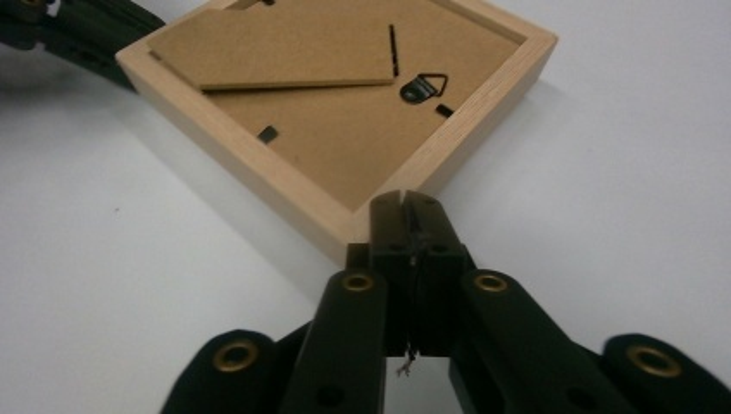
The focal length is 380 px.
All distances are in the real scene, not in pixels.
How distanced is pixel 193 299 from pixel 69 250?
0.051 metres

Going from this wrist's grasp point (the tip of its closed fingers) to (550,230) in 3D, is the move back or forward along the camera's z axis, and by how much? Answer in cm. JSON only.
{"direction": "forward", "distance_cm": 2.4}

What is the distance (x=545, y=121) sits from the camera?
0.163m

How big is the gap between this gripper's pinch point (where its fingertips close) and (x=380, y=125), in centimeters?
3.4

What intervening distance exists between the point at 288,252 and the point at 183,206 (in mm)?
46

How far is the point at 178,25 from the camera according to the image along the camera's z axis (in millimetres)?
137

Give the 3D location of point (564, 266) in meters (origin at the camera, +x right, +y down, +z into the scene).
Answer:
(0.070, 0.020, 0.130)

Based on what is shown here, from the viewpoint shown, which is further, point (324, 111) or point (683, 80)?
point (683, 80)

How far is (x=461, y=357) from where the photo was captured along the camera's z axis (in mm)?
71

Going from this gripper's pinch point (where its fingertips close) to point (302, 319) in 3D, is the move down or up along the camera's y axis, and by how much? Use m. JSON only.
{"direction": "down", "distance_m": 0.028}

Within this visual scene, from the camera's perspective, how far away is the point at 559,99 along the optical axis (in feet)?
0.556

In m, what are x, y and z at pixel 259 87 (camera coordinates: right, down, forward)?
(-0.034, -0.040, 0.123)

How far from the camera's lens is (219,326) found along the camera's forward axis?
0.394ft

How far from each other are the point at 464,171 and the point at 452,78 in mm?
36

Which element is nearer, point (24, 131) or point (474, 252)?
point (474, 252)

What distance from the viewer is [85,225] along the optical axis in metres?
0.137

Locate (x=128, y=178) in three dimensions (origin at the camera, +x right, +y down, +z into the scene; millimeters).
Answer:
(-93, -12, 147)

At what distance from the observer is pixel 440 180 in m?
0.117

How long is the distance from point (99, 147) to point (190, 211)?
5.4cm

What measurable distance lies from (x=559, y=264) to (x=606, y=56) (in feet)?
0.397

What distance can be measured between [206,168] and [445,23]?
113 mm

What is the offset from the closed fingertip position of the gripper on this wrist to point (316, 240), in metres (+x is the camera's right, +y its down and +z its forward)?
(-0.024, 0.002, 0.002)

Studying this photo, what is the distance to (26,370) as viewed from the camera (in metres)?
0.113

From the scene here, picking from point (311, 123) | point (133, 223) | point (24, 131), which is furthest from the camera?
point (24, 131)

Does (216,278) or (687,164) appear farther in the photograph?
(687,164)

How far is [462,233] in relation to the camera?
0.444 ft

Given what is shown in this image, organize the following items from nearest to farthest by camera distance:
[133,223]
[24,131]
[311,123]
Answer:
[311,123]
[133,223]
[24,131]
